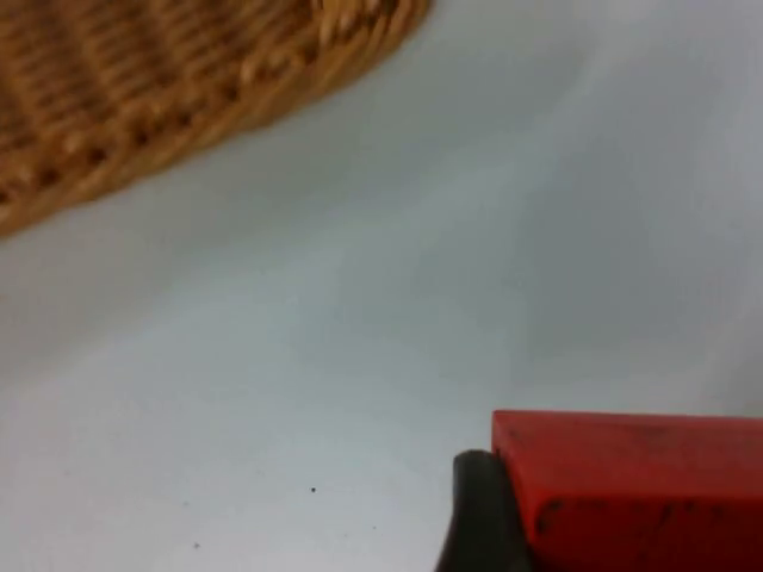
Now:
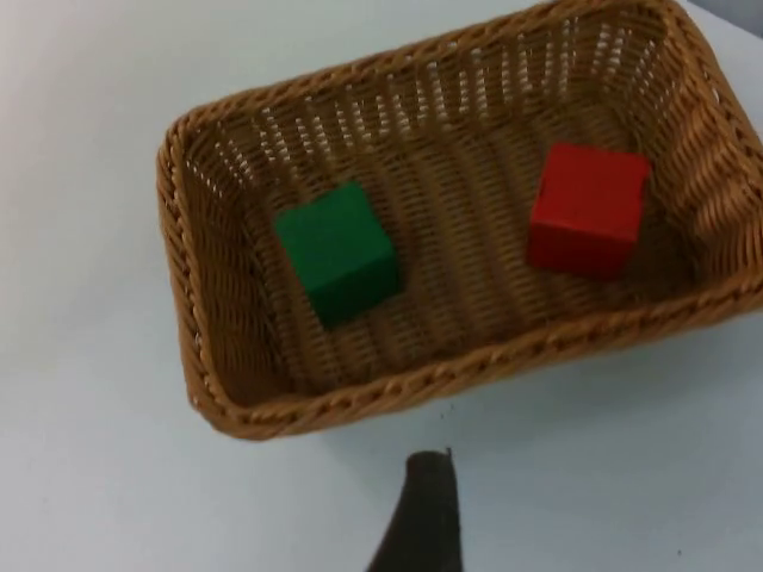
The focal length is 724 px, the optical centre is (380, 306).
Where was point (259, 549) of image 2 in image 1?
out of view
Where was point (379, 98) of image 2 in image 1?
out of view
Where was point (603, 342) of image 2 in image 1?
[70, 187]
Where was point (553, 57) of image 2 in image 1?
out of view
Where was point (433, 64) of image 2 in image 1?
out of view
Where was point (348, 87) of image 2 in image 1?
out of view
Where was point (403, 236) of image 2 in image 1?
out of view
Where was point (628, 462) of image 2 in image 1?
[235, 355]
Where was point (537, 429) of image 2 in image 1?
[90, 323]
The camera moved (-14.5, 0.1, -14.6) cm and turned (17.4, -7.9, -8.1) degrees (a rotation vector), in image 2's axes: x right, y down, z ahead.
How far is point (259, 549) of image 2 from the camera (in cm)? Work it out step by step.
Match in image 1: out of view, so can't triangulate
Estimated depth ≈ 37.0 cm
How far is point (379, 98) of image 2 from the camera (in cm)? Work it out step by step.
Match in image 1: out of view, so can't triangulate
Estimated depth ≈ 40.8 cm
